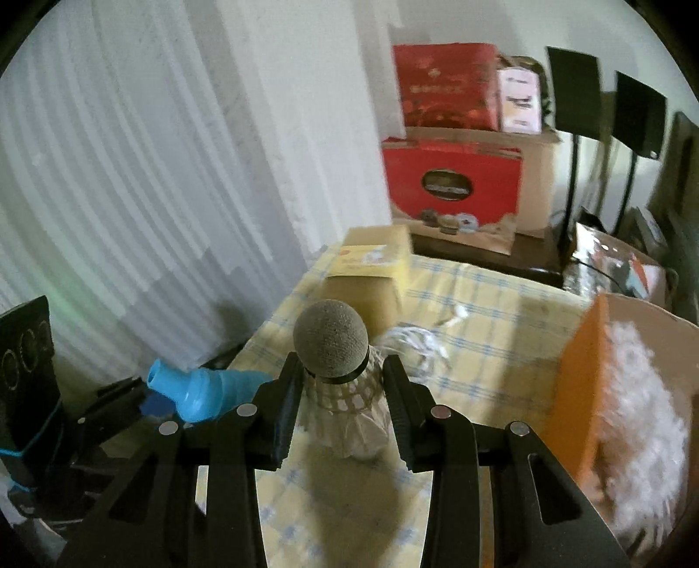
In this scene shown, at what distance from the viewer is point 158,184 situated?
29.9 cm

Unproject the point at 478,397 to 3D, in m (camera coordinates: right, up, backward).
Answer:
(0.122, -0.097, -0.206)

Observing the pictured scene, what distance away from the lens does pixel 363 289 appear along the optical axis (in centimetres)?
25.2

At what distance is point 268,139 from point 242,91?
0.075m

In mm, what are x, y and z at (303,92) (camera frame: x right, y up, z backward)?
(-54, 267, -291)

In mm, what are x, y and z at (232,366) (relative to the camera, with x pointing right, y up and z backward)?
(-134, -93, -298)

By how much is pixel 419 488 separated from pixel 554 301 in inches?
9.79

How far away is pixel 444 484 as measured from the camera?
0.047m

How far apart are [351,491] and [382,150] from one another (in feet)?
1.953

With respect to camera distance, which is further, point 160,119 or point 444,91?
point 444,91

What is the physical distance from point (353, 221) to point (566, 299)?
36.5 centimetres

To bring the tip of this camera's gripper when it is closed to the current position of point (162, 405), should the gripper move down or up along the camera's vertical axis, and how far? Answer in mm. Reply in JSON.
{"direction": "down", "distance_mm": 31}

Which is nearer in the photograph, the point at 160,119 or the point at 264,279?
the point at 160,119

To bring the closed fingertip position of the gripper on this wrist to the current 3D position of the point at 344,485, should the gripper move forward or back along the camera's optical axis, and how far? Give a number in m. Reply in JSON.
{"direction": "forward", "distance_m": 0.051}

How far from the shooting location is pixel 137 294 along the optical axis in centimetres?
35.9

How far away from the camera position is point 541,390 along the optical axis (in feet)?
0.614

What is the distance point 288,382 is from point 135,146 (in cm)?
37.9

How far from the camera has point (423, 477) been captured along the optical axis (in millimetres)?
171

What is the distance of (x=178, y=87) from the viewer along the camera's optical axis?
218mm

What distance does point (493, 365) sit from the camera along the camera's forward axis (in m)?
0.222

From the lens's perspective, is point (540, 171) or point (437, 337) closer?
point (437, 337)

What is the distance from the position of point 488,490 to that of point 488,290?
0.708 ft

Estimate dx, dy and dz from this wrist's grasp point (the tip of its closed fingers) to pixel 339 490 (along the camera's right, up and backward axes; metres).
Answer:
(-0.004, -0.129, -0.048)

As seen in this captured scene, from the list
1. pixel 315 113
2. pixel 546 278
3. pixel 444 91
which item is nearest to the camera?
pixel 315 113

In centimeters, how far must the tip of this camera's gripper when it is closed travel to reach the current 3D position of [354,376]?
3.2

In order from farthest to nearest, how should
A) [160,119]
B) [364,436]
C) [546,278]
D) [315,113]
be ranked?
[546,278] → [315,113] → [160,119] → [364,436]

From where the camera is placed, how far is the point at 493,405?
0.196 m
